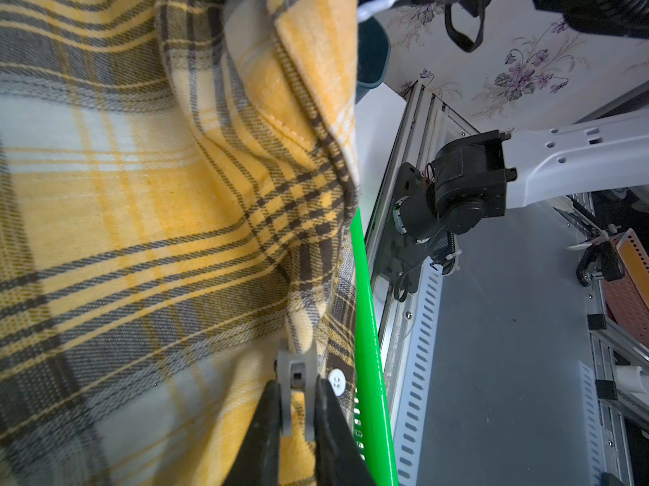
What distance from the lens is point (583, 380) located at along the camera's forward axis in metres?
0.534

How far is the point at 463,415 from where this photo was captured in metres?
0.382

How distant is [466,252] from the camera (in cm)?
48.6

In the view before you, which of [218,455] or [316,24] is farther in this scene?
[218,455]

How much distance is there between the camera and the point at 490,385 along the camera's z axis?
1.379 ft

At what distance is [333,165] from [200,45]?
7.0 cm

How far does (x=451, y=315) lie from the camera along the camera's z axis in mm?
425

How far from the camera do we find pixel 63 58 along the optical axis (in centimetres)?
10.1

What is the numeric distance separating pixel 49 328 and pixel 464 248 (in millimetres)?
518

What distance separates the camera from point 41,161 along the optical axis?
9.0cm

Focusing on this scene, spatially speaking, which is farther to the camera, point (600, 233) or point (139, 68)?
point (600, 233)

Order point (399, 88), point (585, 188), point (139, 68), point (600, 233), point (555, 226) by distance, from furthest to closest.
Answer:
1. point (600, 233)
2. point (555, 226)
3. point (399, 88)
4. point (585, 188)
5. point (139, 68)

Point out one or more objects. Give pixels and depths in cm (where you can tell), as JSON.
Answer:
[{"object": "green tray", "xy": [366, 320], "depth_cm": 23.4}, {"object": "plaid shirt", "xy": [104, 201], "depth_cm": 9.9}, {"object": "white button", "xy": [337, 382]}, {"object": "grey pin", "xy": [294, 361], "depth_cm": 9.2}]

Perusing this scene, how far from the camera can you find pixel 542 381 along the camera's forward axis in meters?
0.479

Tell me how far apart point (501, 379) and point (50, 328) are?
526 mm

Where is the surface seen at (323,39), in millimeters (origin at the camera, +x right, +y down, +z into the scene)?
(-1, -52, 74)

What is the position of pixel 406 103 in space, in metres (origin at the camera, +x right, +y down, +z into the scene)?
(0.161, -0.262, 0.563)

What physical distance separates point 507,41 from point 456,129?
0.147 m
